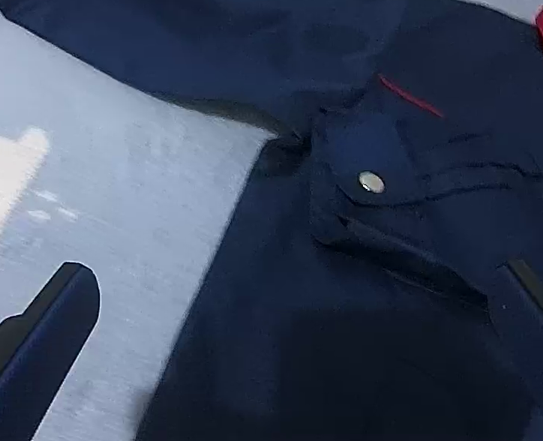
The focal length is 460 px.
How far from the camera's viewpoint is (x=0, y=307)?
0.198 m

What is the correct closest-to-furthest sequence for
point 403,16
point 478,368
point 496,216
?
point 478,368 → point 496,216 → point 403,16

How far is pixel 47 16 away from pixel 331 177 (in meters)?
0.240

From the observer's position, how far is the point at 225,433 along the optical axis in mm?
173

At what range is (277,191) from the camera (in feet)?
0.776

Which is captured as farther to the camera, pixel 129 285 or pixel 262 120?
pixel 262 120

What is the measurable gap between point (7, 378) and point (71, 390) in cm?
13.2

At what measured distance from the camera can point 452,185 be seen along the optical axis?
251 millimetres

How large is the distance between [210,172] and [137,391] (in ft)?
0.406

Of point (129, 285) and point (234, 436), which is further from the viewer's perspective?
point (129, 285)

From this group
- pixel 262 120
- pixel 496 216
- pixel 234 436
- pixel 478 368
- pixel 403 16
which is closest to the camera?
pixel 234 436

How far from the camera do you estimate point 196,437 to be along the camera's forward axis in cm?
16.8

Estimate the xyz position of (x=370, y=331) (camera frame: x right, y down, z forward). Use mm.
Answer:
(45, 53, 209)

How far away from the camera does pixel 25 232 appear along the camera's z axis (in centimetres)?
22.0

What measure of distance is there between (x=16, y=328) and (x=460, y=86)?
0.317 m

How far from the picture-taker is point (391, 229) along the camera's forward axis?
23.6 cm

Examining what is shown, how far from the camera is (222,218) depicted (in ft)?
0.790

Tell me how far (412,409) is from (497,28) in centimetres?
34.3

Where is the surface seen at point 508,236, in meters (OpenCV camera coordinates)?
(0.133, 0.014, 0.238)

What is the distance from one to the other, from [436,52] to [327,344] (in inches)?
9.50

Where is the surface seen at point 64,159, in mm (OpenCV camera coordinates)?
(-118, -31, 244)

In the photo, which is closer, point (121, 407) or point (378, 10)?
point (121, 407)

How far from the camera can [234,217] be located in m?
0.231
